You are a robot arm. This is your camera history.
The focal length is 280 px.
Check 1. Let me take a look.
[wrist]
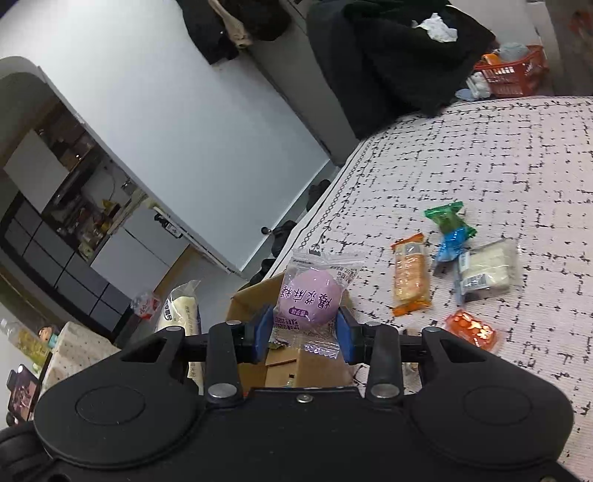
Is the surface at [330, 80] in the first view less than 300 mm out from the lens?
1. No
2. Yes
1. No

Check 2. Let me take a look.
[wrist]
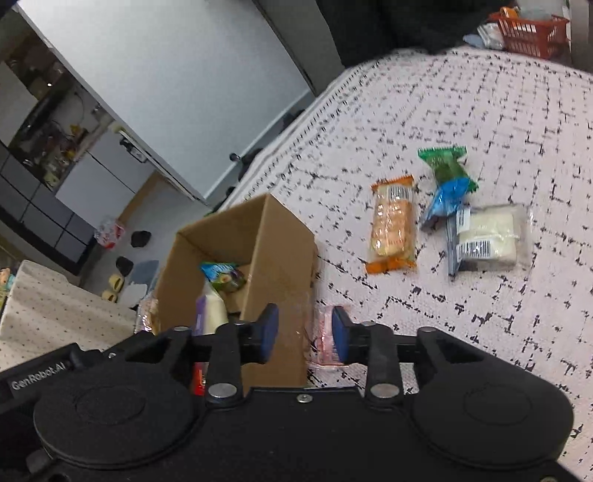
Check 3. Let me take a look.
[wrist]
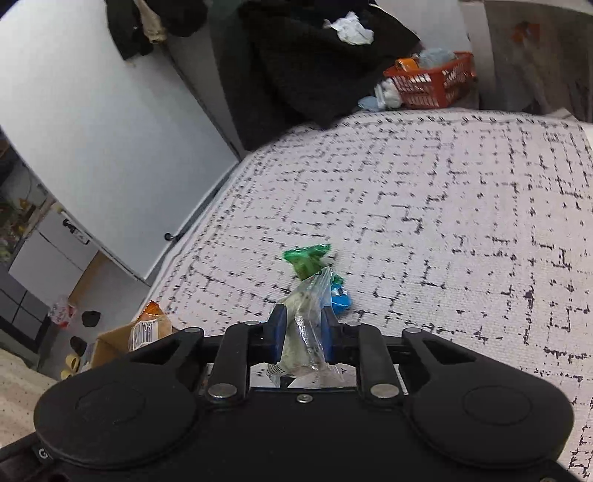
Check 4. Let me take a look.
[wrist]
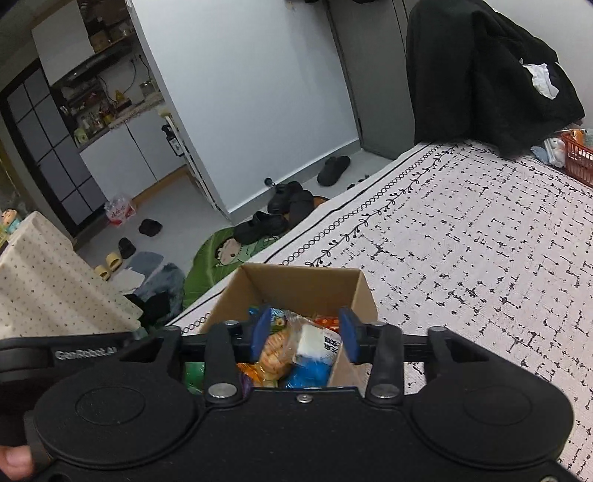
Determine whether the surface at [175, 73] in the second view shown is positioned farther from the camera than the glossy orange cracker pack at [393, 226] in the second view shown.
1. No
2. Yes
2. Yes

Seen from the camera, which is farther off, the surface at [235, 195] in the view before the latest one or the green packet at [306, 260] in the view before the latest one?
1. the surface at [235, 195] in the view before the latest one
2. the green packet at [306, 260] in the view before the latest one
1. the surface at [235, 195] in the view before the latest one

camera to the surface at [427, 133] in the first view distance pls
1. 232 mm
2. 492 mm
2. 492 mm

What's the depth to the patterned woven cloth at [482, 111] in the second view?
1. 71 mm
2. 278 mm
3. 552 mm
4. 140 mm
2. 278 mm

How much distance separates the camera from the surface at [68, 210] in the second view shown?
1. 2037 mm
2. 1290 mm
1. 2037 mm

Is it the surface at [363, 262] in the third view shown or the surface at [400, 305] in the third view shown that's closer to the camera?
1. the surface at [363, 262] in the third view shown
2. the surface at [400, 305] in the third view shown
2. the surface at [400, 305] in the third view shown

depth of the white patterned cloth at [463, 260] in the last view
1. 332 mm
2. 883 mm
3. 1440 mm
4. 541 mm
1. 332 mm

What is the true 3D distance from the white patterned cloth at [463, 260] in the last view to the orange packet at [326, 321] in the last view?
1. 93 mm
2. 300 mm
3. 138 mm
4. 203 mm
4. 203 mm

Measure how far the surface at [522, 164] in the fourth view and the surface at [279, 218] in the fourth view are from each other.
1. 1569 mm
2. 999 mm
2. 999 mm

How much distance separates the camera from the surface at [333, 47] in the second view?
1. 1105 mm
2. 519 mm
1. 1105 mm

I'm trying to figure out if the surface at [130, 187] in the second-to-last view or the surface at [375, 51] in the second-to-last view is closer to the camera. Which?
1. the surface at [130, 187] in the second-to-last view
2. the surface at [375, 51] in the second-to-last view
2. the surface at [375, 51] in the second-to-last view

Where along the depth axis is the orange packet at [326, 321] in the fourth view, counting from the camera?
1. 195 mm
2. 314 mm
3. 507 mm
2. 314 mm

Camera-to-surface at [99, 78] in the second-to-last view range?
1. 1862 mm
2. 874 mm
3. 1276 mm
2. 874 mm

